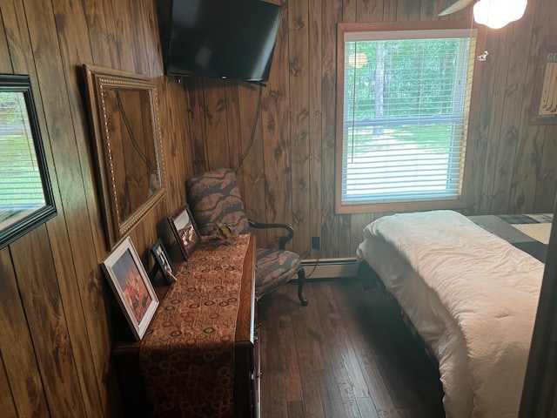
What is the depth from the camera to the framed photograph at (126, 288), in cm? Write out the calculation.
Edge pixels: (127, 236), (140, 340)
Real size across the line of sight ≈ 38.4 cm
Apparent size = √((140 − 127)² + (340 − 236)²) = 105 px
Focal length ≈ 380 px
Distance = focal length × real size ÷ apparent size = 380 × 38.4 ÷ 105 = 139.0 cm
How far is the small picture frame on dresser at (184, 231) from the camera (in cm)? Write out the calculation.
Edge pixels: (176, 209), (193, 252)
Real size across the line of sight ≈ 26.4 cm
Apparent size = √((193 − 176)² + (252 − 209)²) = 46 px
Distance = focal length × real size ÷ apparent size = 380 × 26.4 ÷ 46 = 218.1 cm
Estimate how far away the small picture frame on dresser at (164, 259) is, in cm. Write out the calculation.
Edge pixels: (155, 243), (172, 283)
Real size across the line of sight ≈ 20.4 cm
Apparent size = √((172 − 155)² + (283 − 243)²) = 43 px
Distance = focal length × real size ÷ apparent size = 380 × 20.4 ÷ 43 = 180.3 cm
